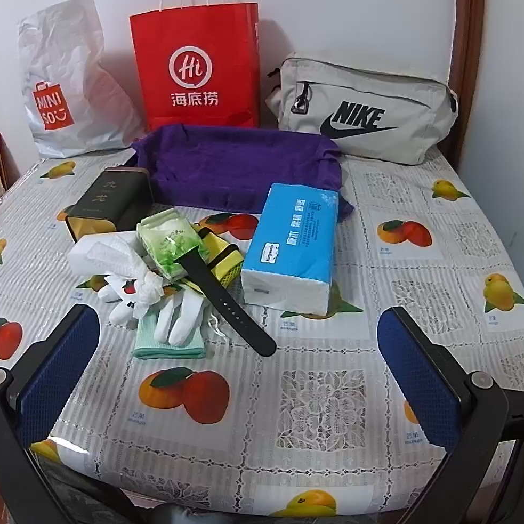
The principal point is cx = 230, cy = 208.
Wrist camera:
Please state where the blue tissue pack is relative to the camera as three numbers (x, y, z) in metres, using axes x right, y down, z forward.
=> (0.045, 0.056, 0.305)
